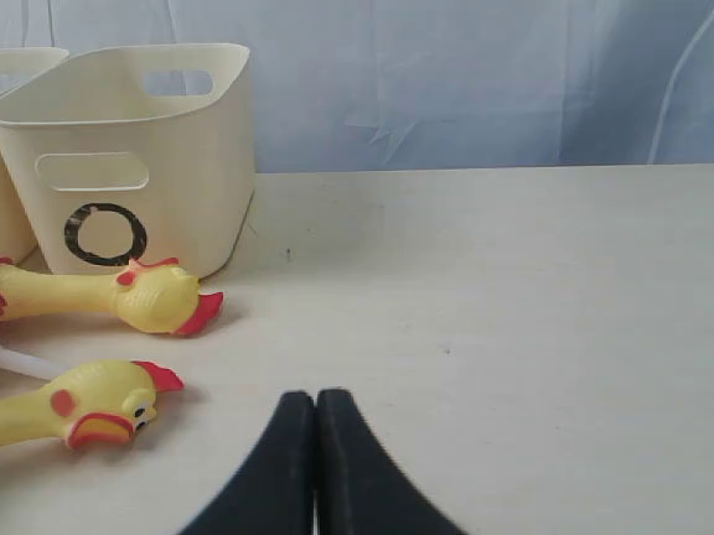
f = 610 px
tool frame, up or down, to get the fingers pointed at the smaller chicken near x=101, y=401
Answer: Down.
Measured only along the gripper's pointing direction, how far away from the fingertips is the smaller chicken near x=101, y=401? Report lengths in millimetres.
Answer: 194 mm.
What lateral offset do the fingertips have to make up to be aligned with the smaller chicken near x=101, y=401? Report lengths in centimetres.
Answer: 11.6 cm to the left.
